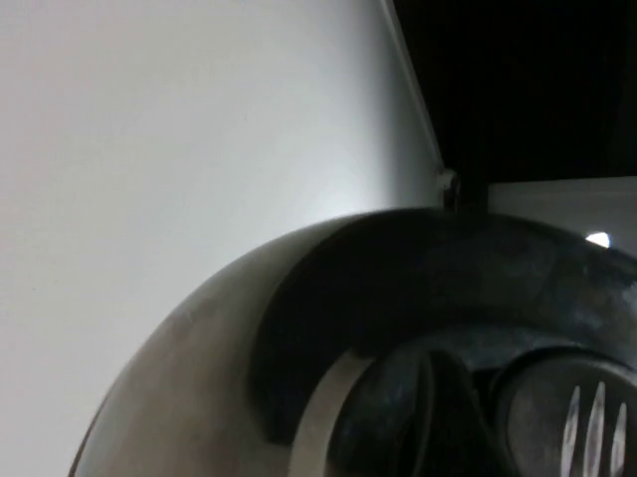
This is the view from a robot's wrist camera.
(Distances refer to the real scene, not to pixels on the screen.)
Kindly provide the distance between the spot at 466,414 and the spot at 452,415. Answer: Around 0.2 cm
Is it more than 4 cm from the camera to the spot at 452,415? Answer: Yes
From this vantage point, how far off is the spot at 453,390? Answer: Around 9.5 cm
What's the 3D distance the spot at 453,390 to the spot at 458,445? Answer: Around 1.6 cm
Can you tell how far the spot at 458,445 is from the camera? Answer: Around 7.9 cm
